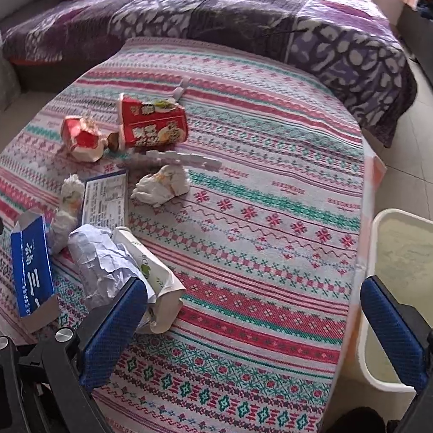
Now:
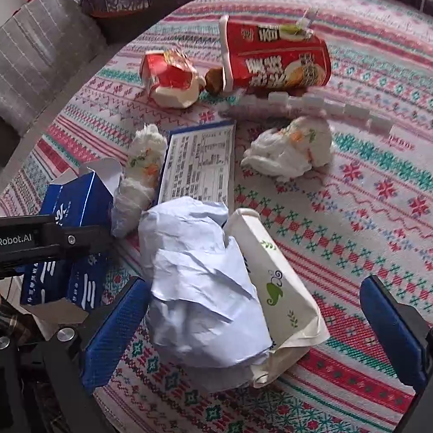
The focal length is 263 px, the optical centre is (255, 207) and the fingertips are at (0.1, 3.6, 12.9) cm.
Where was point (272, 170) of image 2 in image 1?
[148, 199]
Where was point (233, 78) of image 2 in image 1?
[125, 141]
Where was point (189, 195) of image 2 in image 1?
[100, 219]
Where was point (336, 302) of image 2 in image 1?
[196, 275]
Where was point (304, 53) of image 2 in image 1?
[170, 120]
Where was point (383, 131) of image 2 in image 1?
[218, 169]
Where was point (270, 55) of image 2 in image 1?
[148, 124]
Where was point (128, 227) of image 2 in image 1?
[61, 244]
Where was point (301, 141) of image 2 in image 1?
[164, 180]
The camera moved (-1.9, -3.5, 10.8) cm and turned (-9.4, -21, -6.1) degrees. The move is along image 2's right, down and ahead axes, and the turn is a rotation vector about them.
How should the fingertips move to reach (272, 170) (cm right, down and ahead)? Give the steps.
In image 1: (148, 199)
Lens distortion: too large to triangulate
Depth by eye ≈ 16.4 cm
Right of the camera = (x - centre x) · depth / focal length = (272 - 255) · 16.4 / 263 = 1.1 cm
Down from the camera = (y - centre y) · depth / focal length = (170 - 207) · 16.4 / 263 = -2.3 cm
From the fingertips = (right, down, depth) - fingertips = (1.1, -2.3, 16.4) - (0.1, 3.6, 12.9) = (1.0, -5.9, 3.5) cm
Between the fingers? no
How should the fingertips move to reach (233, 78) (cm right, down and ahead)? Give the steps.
In image 1: (125, 141)
Lens distortion: too large to triangulate
Depth by eye ≈ 17.4 cm
Right of the camera ≈ -1.6 cm
Down from the camera ≈ -9.4 cm
From the fingertips = (right, down, depth) - fingertips = (-1.6, -9.4, 17.4) - (0.1, 3.6, 12.9) = (-1.7, -13.0, 4.5) cm
Between the fingers? no
